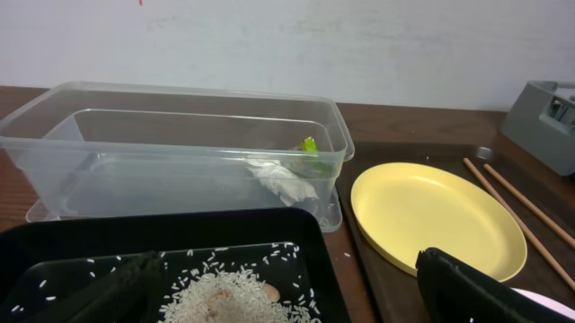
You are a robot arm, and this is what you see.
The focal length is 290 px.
1. I'm aiming for the pale yellow plate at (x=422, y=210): left or right from here?
right
2. would 47 centimetres of forward travel leave the gripper short of the pale yellow plate
Yes or no?
no
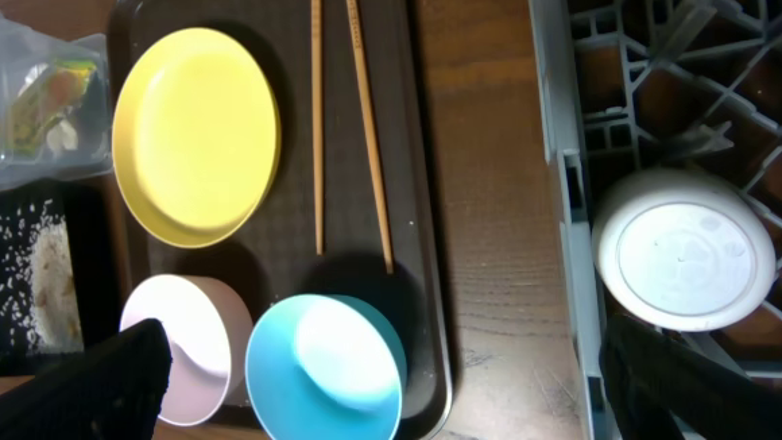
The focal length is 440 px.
3. I'm aiming for the pale yellow plate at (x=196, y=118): left or right from here?
left
4. would 10 centimetres of forward travel leave the gripper short of the white bowl at (x=196, y=305)
Yes or no?
yes
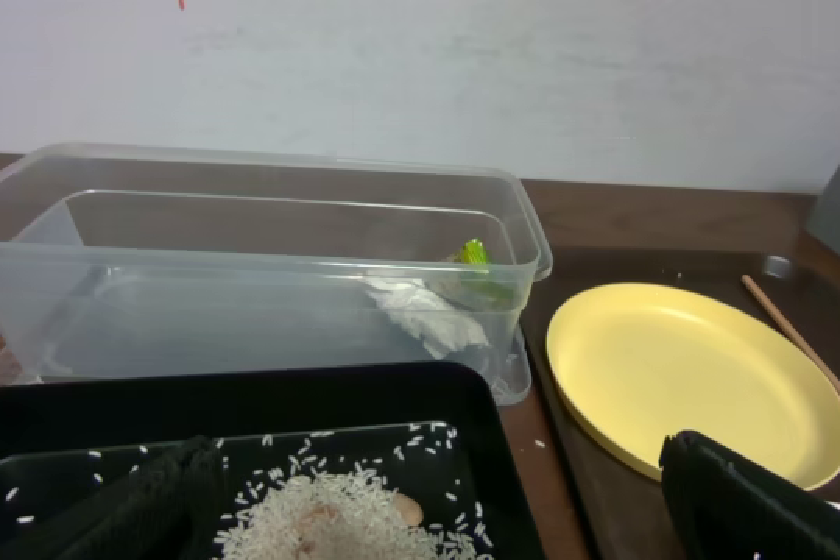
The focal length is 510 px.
5. I'm aiming for the pale yellow plate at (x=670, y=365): left or right from here?
right
6. would 44 centimetres of forward travel leave the gripper short of the pale yellow plate
Yes or no?
no
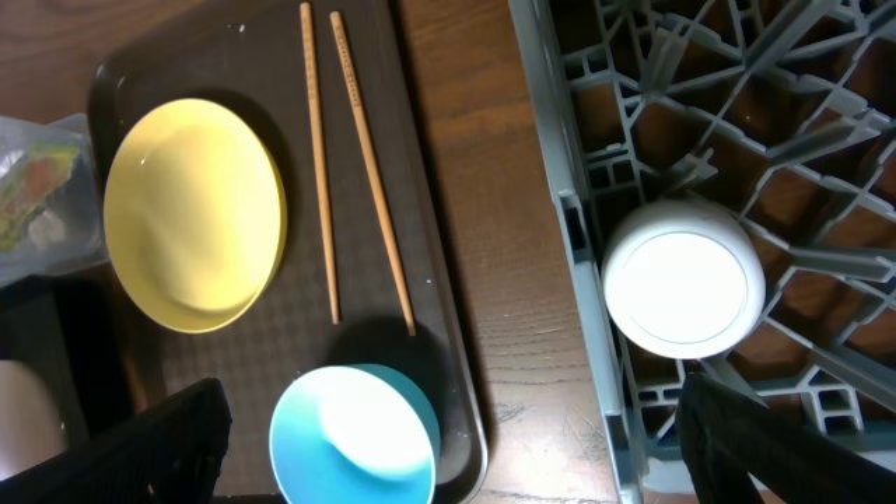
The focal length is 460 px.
7. I'm aiming for the pale yellow plate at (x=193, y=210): left or right from here?
left
8. would 17 centimetres of forward travel leave the gripper short of the pale yellow plate
Yes or no?
yes
